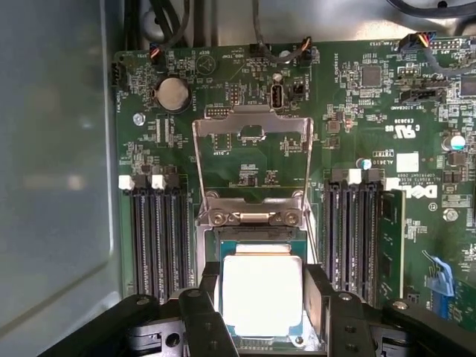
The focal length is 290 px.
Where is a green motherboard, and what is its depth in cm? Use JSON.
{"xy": [384, 114], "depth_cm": 17.9}
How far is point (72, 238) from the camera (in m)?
0.151
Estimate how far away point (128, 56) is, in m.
0.188
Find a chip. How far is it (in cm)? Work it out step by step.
Pixel: (370, 72)
Edges: (371, 66), (371, 85)
Size in the image = 85 - 66 = 19 px
True size ≈ 1.2 cm
Depth = focal length · true size / size in the image = 290 · 1.2 / 19 = 18.3 cm
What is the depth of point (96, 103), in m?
0.175
